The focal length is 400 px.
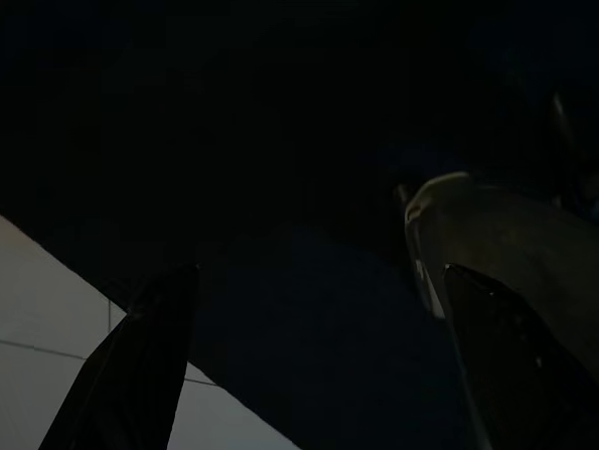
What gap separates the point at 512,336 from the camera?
0.252 ft

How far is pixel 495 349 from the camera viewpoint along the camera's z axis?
84 mm

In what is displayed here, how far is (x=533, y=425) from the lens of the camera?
2.79 inches

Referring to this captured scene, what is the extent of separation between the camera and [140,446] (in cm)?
7.0

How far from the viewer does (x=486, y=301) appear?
87mm

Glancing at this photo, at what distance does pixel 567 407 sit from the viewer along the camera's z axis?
0.207ft

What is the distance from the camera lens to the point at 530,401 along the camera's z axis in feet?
0.24

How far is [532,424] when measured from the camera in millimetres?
71

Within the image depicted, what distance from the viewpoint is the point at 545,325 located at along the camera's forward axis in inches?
3.05
